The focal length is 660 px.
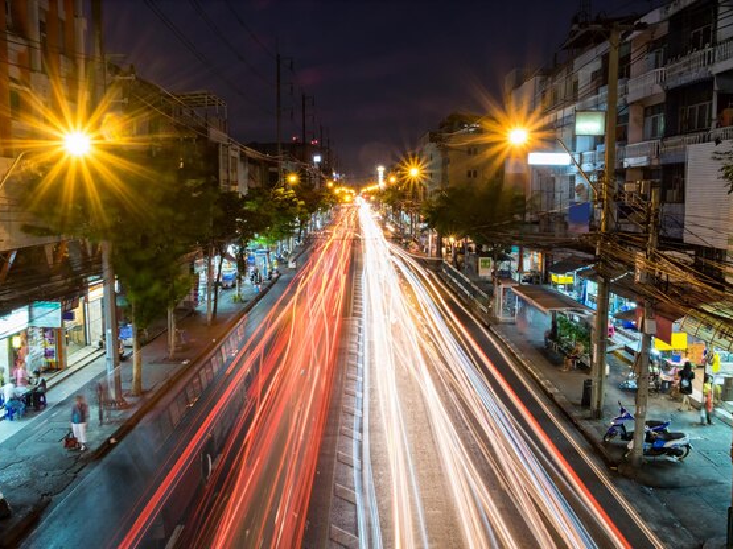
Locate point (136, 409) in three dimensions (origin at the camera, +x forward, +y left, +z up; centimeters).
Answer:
(1830, 642, -378)

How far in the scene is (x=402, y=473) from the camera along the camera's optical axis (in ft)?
45.1

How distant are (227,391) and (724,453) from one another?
13.1m

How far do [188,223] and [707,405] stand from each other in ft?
51.7

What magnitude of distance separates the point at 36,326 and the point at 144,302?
373cm

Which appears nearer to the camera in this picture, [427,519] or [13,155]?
[427,519]

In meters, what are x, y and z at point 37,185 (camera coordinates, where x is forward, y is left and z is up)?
(17.38, 8.74, 2.37)

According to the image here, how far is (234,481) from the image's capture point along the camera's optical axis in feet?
42.1

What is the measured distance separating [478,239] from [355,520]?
28541 millimetres

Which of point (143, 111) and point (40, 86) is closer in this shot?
point (40, 86)

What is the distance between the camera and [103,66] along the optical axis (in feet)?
58.3

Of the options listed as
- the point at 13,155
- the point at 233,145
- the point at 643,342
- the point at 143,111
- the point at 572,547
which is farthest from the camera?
the point at 233,145

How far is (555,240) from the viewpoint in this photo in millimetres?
22912

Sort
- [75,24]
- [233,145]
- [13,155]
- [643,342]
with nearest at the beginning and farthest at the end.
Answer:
[643,342]
[13,155]
[75,24]
[233,145]

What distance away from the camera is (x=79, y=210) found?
694 inches

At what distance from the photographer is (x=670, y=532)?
38.2ft

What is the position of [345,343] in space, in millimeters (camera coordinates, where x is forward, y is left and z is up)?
(26083, 840, -2743)

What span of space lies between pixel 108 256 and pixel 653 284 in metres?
14.3

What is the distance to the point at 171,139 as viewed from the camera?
26.9 meters

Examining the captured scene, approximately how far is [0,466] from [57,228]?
6.16m

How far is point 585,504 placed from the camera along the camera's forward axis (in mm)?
12502

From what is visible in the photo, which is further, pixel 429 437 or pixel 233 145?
pixel 233 145

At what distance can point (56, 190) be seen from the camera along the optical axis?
57.1 feet
